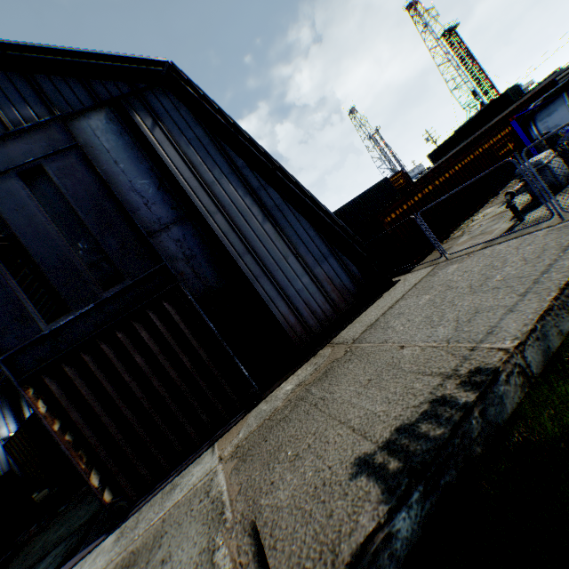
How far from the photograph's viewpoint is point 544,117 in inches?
491

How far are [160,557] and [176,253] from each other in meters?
7.04

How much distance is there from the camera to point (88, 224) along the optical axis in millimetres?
8227

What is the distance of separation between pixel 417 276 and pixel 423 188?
6.99 metres

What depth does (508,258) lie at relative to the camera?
6355 mm

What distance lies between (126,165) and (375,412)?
976 cm

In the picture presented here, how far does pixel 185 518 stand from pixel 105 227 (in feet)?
24.9

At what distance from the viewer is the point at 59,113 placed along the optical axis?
876cm

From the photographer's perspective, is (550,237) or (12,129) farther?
(12,129)

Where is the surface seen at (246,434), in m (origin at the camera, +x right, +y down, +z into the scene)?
(-0.93, 3.69, 7.01)

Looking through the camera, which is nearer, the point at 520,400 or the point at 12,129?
the point at 520,400

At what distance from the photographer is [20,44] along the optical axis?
8.46 m

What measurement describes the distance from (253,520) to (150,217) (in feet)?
26.9

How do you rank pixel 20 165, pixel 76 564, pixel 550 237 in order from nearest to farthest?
pixel 550 237
pixel 76 564
pixel 20 165

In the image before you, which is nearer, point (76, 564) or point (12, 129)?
point (76, 564)

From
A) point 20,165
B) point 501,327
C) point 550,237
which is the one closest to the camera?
point 501,327

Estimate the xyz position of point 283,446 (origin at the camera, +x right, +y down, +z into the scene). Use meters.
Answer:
(-0.03, 3.05, 5.36)

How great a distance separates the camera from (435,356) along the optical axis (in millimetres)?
4781

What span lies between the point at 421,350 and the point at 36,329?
30.4 ft

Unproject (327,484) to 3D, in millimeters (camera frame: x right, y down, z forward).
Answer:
(569, 2645, 3754)

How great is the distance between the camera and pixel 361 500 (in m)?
3.21

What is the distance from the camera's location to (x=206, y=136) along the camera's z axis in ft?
32.8

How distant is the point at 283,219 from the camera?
10211mm
